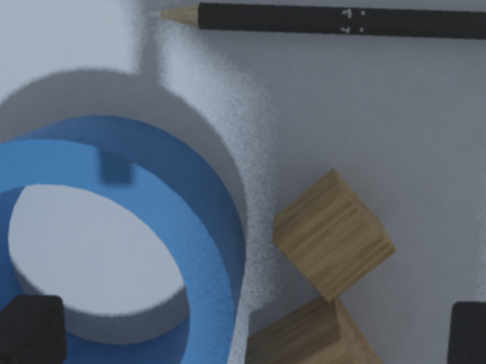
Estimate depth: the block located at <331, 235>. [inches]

6.9 in

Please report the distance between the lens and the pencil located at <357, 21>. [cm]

17.8 cm

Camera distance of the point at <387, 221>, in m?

0.201 m

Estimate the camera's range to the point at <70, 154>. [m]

0.153 m

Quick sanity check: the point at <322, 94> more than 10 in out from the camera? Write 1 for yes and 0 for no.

0

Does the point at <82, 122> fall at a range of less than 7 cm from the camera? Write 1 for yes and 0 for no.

0

